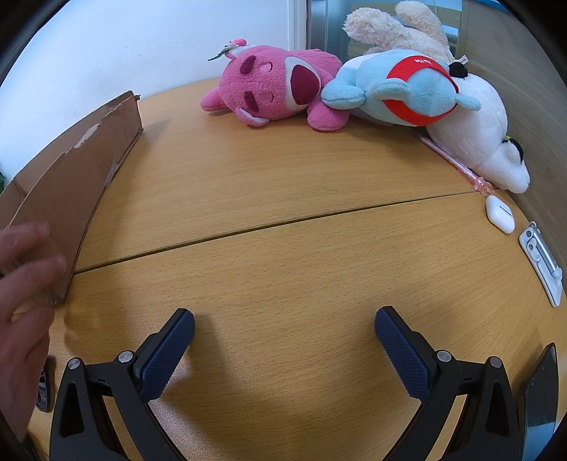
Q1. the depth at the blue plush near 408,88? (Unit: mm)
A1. 129 millimeters, roughly.

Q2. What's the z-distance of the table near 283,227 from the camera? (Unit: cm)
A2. It's roughly 15.1 centimeters from the lens.

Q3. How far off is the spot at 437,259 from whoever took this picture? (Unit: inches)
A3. Around 5.2 inches.

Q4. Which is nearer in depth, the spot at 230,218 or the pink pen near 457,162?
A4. The spot at 230,218 is closer.

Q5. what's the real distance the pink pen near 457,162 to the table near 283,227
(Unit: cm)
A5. I'd say 26.1 centimeters.

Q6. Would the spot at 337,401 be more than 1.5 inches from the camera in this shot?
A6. yes

